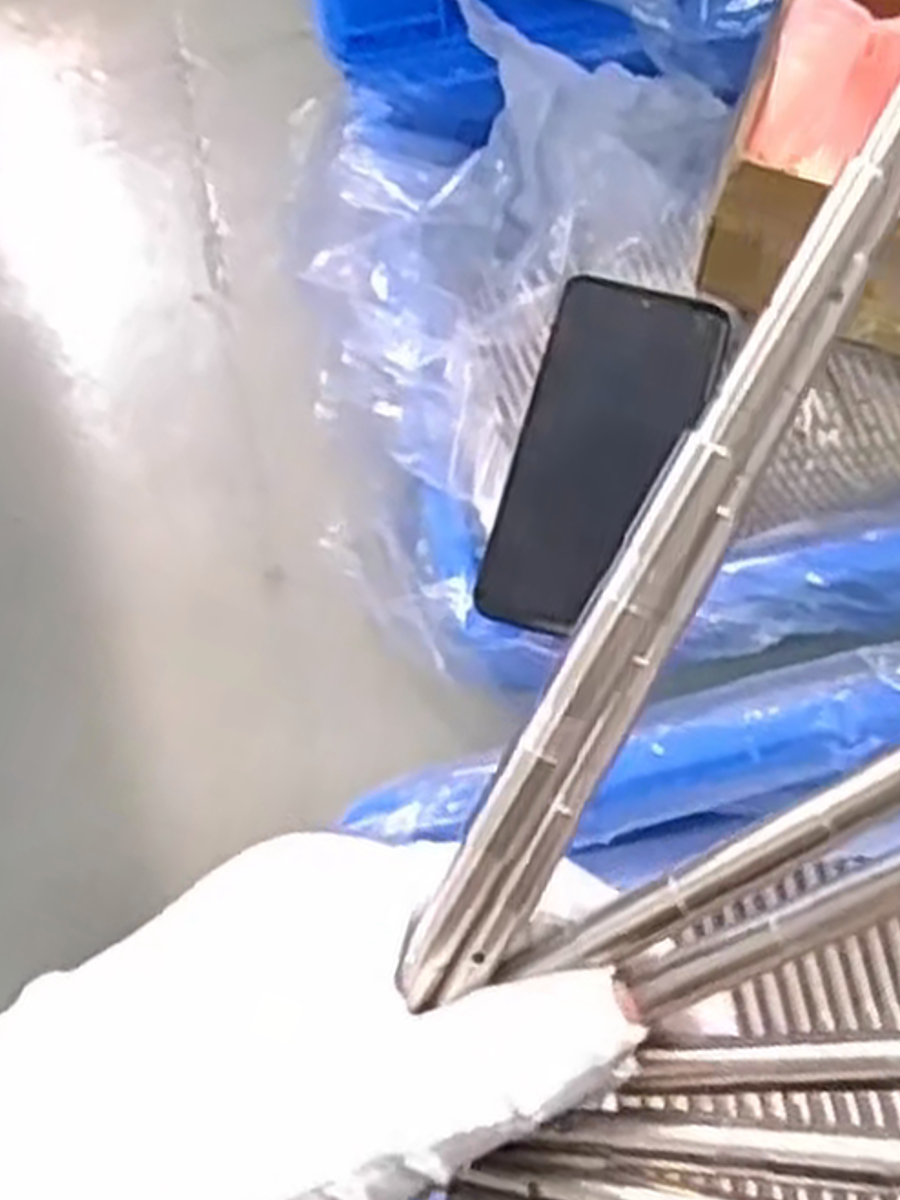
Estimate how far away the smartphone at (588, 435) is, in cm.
63.6
